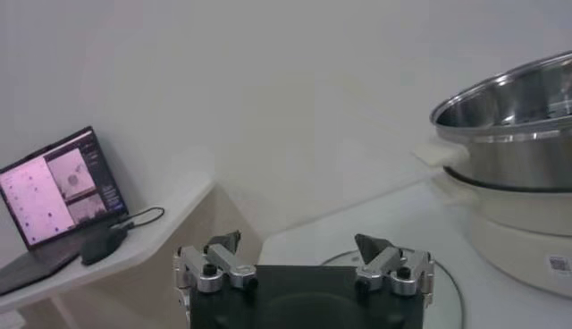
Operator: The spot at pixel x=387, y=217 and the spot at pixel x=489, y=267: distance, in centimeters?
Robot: It's about 23.8 centimeters.
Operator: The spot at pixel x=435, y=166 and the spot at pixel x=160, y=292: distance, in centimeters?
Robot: It's about 87.5 centimeters.
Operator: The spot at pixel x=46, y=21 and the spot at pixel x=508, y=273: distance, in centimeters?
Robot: It's about 104.6 centimeters.
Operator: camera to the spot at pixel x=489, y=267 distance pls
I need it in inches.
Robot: Somewhere near 16.4 inches.
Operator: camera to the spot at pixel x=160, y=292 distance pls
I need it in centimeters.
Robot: About 89.4 centimeters from the camera.
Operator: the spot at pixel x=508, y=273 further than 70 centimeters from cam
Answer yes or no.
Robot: no
